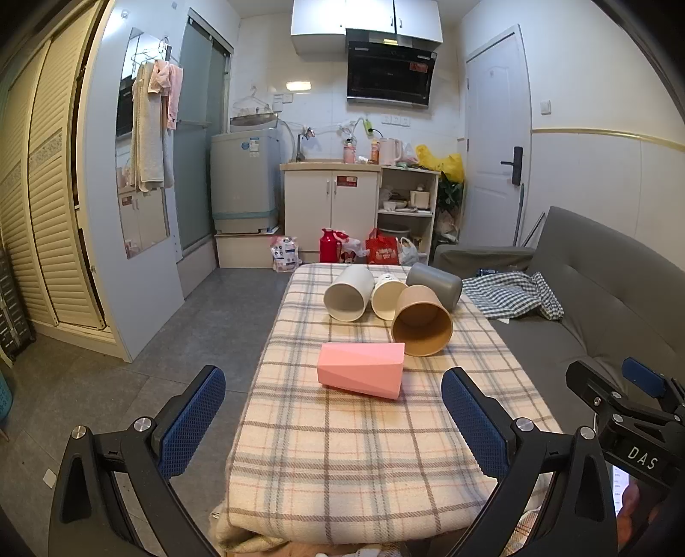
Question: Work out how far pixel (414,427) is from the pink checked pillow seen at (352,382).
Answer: Can't see any pink checked pillow.

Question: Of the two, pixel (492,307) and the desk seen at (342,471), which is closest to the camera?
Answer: The desk seen at (342,471).

